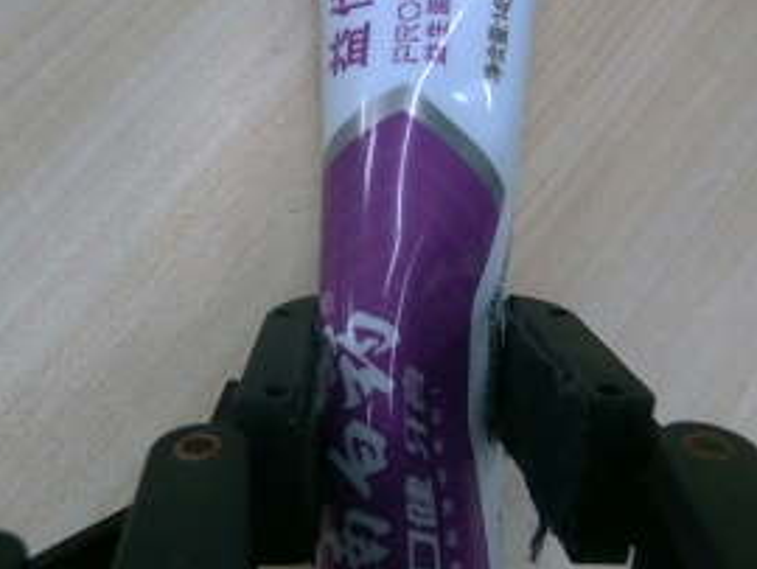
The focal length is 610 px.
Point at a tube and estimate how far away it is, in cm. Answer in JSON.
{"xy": [427, 26], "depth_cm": 8.4}
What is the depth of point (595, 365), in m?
0.073
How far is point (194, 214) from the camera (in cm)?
11.1
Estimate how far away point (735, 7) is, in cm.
12.9
